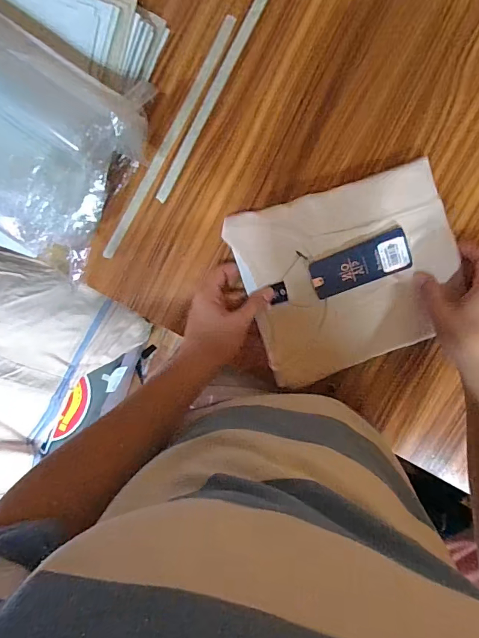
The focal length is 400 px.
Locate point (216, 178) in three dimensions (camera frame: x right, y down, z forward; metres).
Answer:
(-0.027, -0.172, 0.501)

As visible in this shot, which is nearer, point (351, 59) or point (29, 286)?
point (351, 59)

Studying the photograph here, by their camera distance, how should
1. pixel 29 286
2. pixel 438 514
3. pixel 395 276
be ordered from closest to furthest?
pixel 395 276 < pixel 438 514 < pixel 29 286

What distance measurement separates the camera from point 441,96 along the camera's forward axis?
0.477 m

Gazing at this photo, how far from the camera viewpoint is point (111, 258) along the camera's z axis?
1.689 ft

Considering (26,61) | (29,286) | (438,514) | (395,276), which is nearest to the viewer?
(26,61)

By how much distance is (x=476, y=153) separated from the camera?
482 millimetres

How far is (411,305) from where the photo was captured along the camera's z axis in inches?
18.91

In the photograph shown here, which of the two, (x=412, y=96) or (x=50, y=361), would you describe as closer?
(x=412, y=96)

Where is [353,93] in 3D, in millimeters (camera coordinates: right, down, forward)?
(138, -270, 483)

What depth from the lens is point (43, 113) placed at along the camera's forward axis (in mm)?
345

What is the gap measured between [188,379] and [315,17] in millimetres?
444

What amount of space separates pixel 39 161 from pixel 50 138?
2.2 cm

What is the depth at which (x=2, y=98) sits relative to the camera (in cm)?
34.7

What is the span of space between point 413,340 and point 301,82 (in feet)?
1.113

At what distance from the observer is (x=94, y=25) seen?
0.420 m

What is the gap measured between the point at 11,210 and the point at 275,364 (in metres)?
0.315

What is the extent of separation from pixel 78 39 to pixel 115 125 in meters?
0.151

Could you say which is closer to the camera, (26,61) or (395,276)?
(26,61)

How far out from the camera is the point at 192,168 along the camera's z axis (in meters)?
0.500

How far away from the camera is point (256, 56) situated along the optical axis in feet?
1.584

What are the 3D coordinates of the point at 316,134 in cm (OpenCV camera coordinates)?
(9.4, -22.3, 49.0)

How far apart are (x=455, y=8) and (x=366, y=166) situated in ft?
0.650
